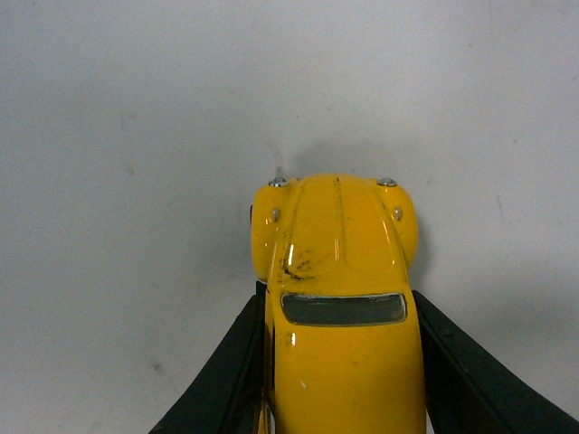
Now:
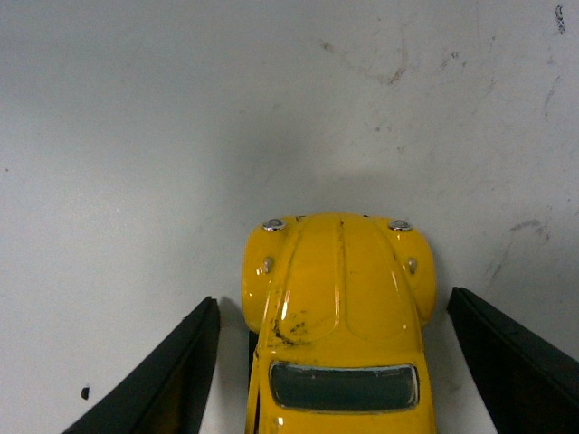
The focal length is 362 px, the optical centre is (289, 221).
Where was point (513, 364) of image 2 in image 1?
on the gripper
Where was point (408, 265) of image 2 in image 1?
moved
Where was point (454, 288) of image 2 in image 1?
on the gripper
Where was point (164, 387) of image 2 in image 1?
on the gripper
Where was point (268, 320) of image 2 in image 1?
moved
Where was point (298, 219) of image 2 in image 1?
moved
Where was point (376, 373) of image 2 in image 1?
moved
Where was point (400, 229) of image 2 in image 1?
moved
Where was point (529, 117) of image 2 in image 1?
out of view
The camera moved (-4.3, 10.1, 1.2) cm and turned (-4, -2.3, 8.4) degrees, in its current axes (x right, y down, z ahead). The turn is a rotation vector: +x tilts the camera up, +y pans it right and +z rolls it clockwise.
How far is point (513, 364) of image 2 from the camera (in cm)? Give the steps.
In image 1: it moves with the camera, so can't triangulate
Depth ~ 7.2 cm
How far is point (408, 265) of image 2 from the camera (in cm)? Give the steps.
In image 1: it moved, so can't triangulate
Depth ~ 8.6 cm
